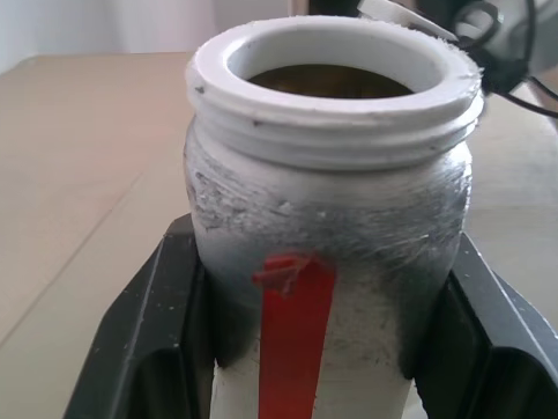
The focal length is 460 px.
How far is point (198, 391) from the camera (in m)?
0.065
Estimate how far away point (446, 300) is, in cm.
6.9
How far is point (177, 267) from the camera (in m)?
0.070
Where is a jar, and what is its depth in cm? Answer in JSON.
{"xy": [350, 185], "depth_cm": 5.5}
